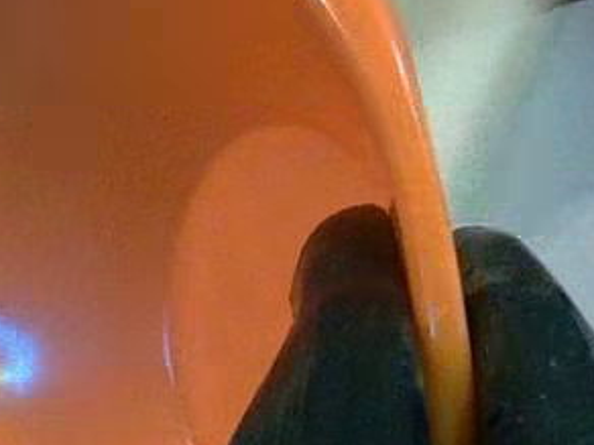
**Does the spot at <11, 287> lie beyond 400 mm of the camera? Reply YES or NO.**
NO

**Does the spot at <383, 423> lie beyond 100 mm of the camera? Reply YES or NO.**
NO

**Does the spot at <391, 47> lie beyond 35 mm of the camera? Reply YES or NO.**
YES

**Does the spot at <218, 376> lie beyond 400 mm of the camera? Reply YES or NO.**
NO

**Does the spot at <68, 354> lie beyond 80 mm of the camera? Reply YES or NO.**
YES

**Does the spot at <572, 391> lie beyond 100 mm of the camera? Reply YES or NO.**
NO

